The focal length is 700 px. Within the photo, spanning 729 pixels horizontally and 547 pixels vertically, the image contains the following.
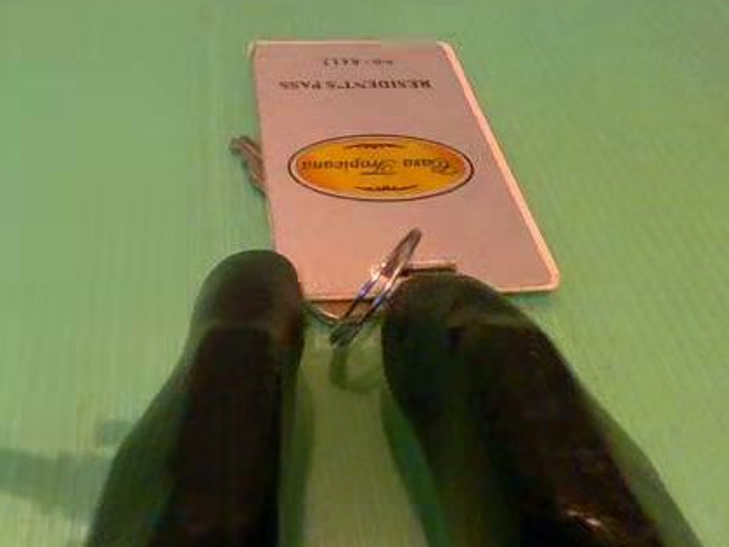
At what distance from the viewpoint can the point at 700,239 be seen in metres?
0.147

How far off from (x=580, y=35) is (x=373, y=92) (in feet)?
0.234

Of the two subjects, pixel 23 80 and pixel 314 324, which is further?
pixel 23 80

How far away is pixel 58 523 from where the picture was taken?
0.096m

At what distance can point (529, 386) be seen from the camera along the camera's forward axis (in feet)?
0.231

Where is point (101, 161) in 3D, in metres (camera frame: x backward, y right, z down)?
(-0.142, -0.056, -0.024)

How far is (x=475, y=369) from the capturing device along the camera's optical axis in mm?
76

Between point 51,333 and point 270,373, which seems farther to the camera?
point 51,333

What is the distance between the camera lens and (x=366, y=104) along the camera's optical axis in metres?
0.156

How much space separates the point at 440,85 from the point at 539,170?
0.031 metres

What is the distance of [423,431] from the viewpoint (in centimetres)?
9.7

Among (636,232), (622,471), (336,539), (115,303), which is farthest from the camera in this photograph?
(636,232)

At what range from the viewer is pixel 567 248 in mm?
141

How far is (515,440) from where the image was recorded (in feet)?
0.219

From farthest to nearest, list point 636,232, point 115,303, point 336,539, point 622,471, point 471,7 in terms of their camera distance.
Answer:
1. point 471,7
2. point 636,232
3. point 115,303
4. point 336,539
5. point 622,471

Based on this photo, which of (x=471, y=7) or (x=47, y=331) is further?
(x=471, y=7)

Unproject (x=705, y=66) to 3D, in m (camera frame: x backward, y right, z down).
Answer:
(-0.191, 0.090, -0.055)

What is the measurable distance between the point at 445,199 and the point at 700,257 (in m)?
0.052

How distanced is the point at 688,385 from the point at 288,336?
2.92 inches

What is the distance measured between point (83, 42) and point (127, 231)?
6.8 centimetres

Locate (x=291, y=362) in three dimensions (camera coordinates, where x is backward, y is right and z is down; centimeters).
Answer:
(-8.6, -0.9, 1.1)

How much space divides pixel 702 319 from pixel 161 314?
0.097m

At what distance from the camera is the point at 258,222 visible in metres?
0.134
